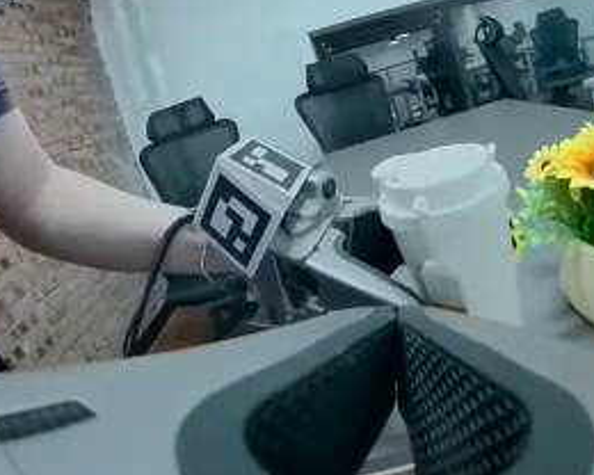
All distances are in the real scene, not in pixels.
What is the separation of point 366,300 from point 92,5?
2.645 metres

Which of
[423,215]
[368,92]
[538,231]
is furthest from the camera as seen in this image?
[368,92]

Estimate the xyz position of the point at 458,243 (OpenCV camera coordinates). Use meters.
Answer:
(0.089, 0.007, 0.184)

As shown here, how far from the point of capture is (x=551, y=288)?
0.991ft

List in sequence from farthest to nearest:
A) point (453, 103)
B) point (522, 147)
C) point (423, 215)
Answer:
point (453, 103) > point (522, 147) > point (423, 215)

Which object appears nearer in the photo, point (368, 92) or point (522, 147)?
point (522, 147)

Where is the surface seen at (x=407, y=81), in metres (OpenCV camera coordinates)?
(0.713, -1.035, 2.049)

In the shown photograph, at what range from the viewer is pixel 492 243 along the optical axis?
0.187 metres

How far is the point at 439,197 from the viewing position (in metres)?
0.178

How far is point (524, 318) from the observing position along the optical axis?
11.59 inches

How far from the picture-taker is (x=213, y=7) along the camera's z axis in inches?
70.96

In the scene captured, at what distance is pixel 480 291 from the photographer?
7.77 inches

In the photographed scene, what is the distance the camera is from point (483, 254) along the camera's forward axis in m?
0.188

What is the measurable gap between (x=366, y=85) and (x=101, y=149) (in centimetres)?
157.6

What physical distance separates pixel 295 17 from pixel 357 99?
0.656m

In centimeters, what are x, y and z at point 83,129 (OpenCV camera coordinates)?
(-122.6, -52.3, 184.2)

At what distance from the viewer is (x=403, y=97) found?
2101 mm

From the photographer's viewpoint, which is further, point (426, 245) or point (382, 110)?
point (382, 110)

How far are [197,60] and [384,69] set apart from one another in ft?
3.966

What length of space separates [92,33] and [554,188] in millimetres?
2597

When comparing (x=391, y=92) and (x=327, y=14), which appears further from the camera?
(x=391, y=92)

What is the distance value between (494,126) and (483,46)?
830 mm

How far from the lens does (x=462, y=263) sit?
189mm
